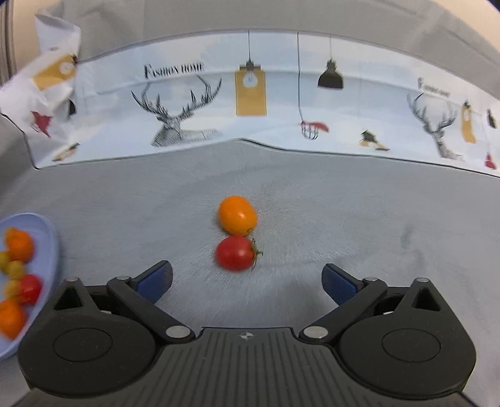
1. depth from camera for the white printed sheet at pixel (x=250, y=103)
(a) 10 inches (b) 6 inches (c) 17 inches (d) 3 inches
c
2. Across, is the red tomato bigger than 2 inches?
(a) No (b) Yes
a
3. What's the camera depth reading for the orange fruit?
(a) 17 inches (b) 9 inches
b
